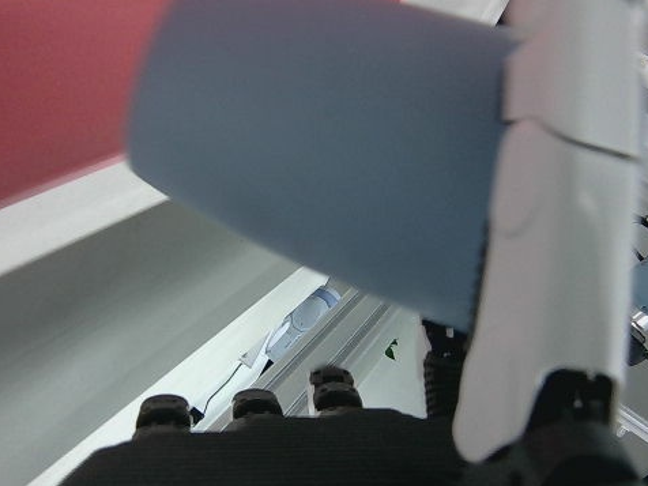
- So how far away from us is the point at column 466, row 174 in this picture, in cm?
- 11.3 centimeters.
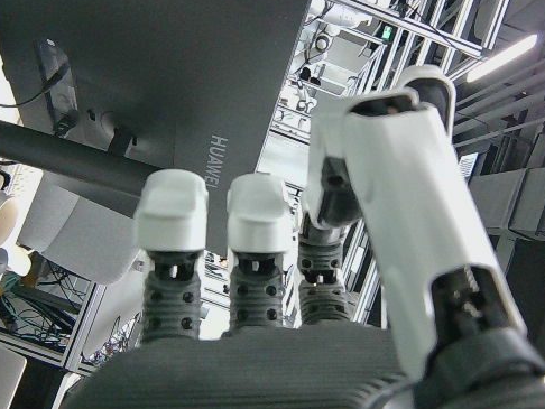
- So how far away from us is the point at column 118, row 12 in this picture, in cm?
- 47.7 centimeters.
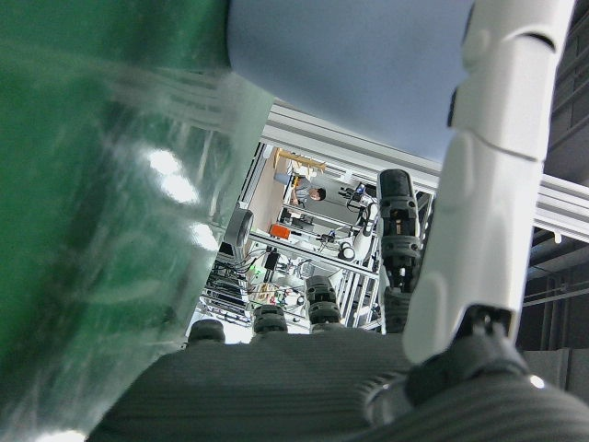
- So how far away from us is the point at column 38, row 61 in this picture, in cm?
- 6.1 centimeters.
